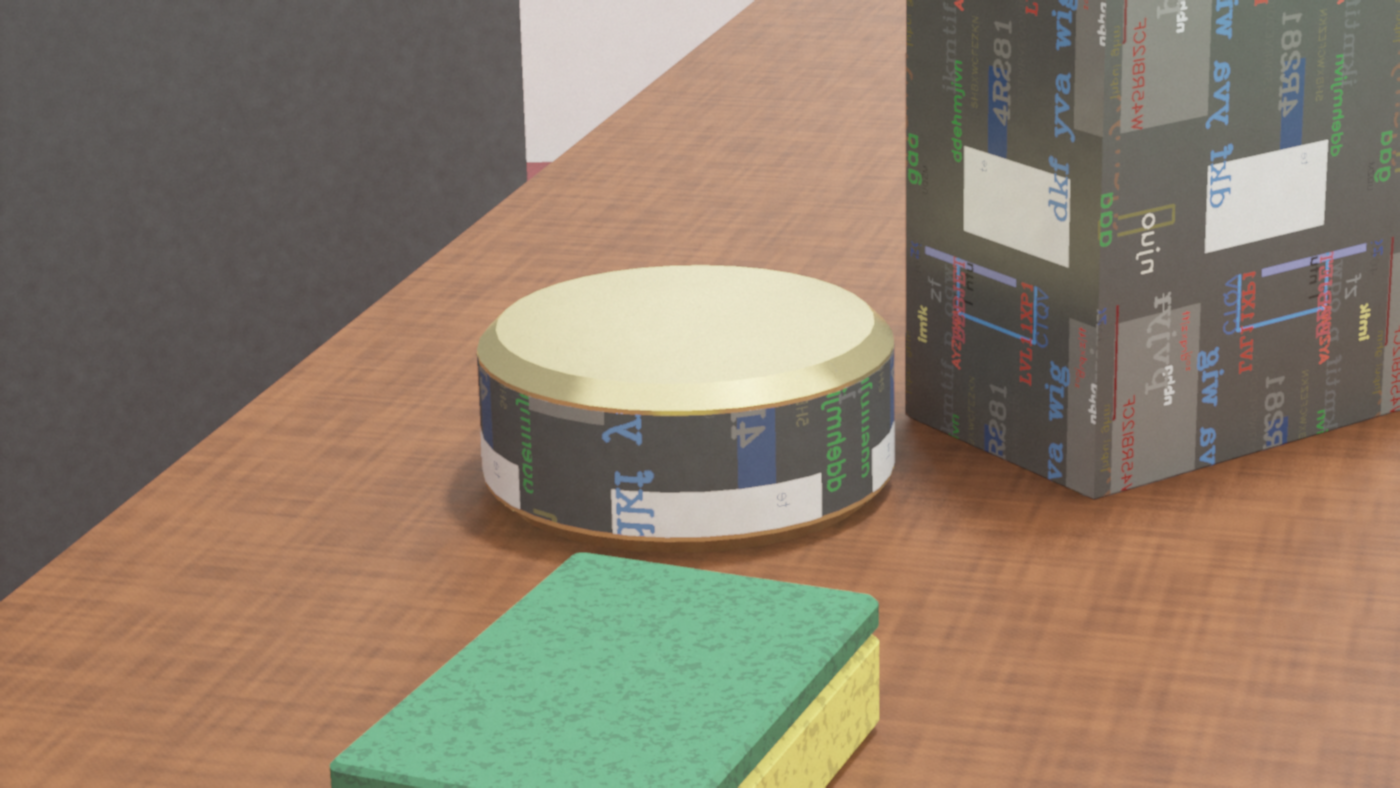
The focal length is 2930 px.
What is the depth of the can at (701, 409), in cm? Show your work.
Actual span: about 8.3 cm
Endpoints: (479, 409), (894, 409)
Apparent span = 894 - 479 = 415 px
Distance = focal length * actual span / apparent span = 2930 * 8.3 / 415 = 58.6 cm
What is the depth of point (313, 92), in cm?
123.9
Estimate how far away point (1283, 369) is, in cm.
61.4
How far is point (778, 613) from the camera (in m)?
0.484
